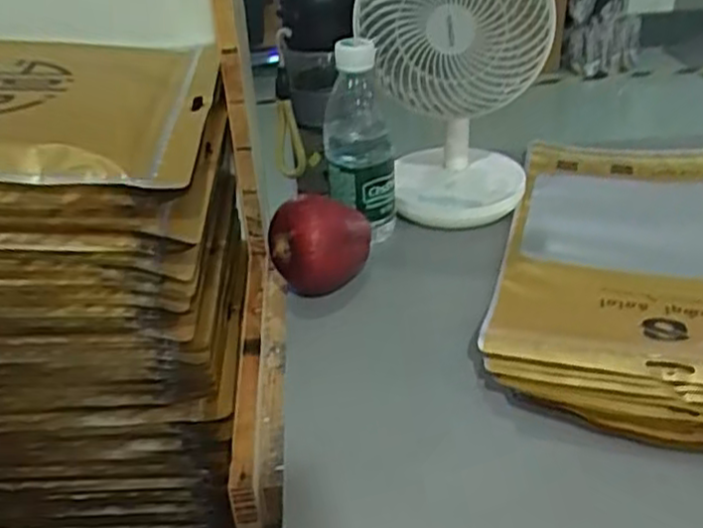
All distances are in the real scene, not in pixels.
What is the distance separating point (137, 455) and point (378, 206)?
11.37 inches

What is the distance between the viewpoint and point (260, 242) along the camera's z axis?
25.66 inches

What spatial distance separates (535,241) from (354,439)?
256 mm

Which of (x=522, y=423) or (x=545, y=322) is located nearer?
(x=522, y=423)

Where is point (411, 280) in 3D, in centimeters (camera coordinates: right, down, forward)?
(5.0, 1.4, 62.0)

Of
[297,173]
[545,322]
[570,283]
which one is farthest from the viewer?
[297,173]

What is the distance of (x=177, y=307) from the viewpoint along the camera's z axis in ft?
1.506

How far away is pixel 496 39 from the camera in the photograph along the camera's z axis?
2.063 feet

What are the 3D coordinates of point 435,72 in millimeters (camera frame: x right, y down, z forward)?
(72, -163, 640)

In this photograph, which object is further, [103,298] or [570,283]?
[570,283]

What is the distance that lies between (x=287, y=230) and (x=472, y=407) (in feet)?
0.657

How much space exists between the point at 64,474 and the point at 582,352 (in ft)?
1.215

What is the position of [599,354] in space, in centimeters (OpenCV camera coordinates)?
(16.5, 6.0, 49.7)

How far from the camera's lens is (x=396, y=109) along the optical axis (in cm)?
66.6

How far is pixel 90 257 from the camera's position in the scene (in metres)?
0.439

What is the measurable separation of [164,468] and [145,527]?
6.4 centimetres

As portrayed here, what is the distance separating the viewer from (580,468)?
1.539 ft

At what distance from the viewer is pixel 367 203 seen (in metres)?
0.650

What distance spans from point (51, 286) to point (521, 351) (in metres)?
0.301

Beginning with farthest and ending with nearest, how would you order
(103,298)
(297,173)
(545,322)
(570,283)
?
(297,173) > (570,283) > (545,322) > (103,298)

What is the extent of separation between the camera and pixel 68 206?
424 millimetres

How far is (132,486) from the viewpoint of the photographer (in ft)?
1.769
